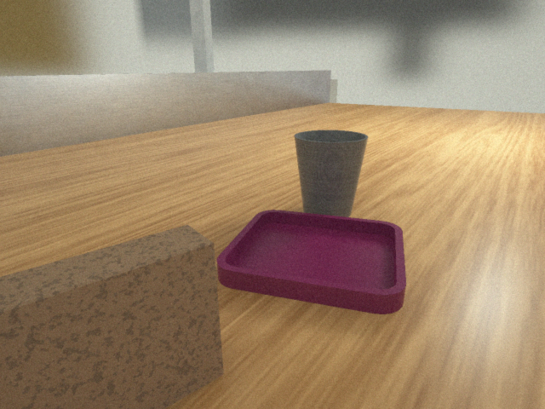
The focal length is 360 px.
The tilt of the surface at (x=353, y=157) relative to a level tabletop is 82 degrees.
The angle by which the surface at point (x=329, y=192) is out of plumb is 8 degrees.
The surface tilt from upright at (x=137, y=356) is 0 degrees.
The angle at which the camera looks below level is 21 degrees.
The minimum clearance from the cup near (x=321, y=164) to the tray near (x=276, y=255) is 17 millimetres.
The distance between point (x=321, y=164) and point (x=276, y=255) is 101 millimetres.
